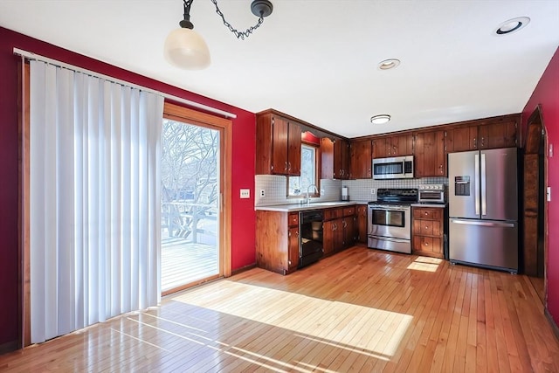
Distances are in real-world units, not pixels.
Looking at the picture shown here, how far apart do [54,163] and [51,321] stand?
1265 mm

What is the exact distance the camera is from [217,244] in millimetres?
3576

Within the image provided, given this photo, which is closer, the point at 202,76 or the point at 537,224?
the point at 202,76

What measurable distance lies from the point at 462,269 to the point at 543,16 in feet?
11.2

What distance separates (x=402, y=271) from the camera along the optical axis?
3.87m

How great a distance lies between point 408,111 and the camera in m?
3.87

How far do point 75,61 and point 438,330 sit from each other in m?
3.90

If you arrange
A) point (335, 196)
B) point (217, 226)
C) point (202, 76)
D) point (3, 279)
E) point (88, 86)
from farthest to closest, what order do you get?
point (335, 196) > point (217, 226) > point (202, 76) > point (88, 86) > point (3, 279)

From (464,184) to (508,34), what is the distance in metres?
2.73

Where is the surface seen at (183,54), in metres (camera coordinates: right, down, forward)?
(-0.48, -0.66, 1.31)

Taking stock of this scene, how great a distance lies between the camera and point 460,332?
7.29 feet

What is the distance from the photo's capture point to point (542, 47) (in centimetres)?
211

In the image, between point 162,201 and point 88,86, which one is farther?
point 162,201

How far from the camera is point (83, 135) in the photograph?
7.38ft

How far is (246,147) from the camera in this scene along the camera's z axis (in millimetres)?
3898

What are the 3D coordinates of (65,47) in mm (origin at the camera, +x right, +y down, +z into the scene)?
(-1787, -1158, 2174)

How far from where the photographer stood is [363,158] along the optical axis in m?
5.77

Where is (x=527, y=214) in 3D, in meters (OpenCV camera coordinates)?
(3.47, 0.39, 3.65)

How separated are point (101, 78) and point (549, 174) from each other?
13.7 ft

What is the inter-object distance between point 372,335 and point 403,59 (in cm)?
240

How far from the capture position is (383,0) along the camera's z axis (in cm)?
158

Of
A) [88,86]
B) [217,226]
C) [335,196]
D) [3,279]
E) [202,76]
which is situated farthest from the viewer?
[335,196]

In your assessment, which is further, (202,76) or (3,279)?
(202,76)
